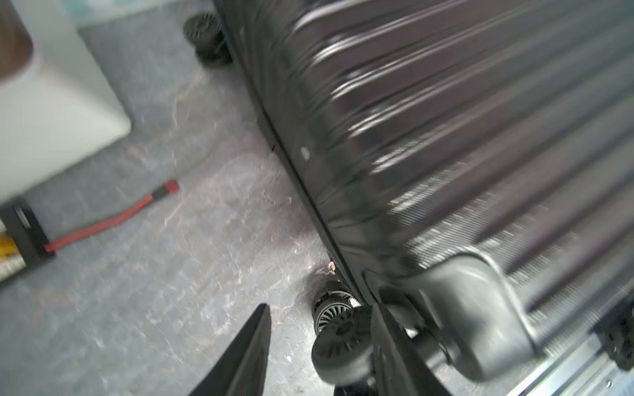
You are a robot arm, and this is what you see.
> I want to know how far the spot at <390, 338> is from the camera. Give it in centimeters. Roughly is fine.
It's about 7 cm away.
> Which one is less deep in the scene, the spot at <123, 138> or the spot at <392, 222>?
The nearer one is the spot at <392, 222>.
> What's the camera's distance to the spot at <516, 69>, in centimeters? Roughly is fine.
Somewhere near 13 cm.
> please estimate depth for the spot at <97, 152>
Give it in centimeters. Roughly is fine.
Roughly 28 cm from the viewpoint.
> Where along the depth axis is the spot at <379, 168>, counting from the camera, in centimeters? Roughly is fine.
Roughly 11 cm from the viewpoint.
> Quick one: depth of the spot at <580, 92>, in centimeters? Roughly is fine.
Roughly 13 cm from the viewpoint.
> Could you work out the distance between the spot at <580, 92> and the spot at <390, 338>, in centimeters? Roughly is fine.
Roughly 18 cm.
